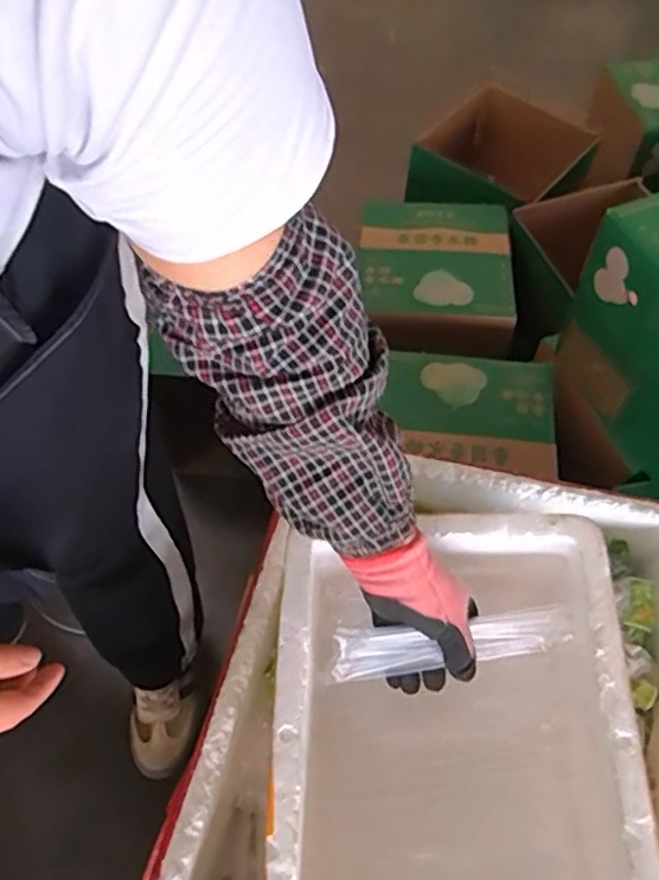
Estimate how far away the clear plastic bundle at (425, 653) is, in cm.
56.0
